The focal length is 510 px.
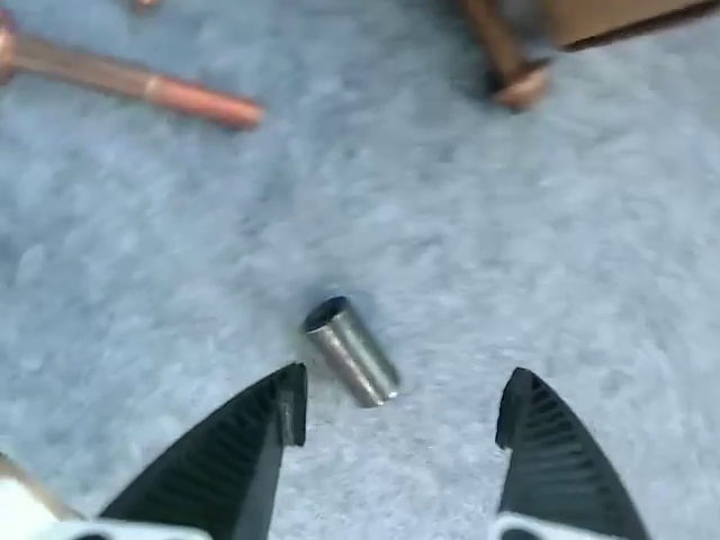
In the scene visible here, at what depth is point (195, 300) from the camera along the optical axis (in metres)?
0.16

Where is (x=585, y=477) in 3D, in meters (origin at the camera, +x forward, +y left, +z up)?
(0.087, -0.037, -0.036)

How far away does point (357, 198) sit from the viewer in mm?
162

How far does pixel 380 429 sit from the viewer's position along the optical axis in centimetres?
19.0

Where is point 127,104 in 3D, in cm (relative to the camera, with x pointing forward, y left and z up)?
(14.4, 6.8, 4.7)

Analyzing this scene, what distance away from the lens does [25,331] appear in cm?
15.8

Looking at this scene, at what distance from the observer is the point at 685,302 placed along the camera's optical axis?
195 millimetres

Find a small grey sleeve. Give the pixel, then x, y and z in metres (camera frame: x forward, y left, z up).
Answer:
(351, 351), at (0.162, 0.005, -0.026)

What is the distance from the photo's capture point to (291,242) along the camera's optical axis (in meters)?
0.16

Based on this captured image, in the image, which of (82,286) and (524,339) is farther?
(524,339)

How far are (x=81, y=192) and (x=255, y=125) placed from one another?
5.4cm

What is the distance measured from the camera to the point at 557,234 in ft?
0.58

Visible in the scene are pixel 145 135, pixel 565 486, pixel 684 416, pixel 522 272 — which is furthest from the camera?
pixel 684 416

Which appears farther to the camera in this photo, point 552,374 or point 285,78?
point 552,374

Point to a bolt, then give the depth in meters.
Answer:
[124, 77], 0.135 meters

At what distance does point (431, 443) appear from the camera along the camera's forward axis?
19.6 cm

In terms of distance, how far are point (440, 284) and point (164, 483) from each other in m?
0.11

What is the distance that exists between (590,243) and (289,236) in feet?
0.34
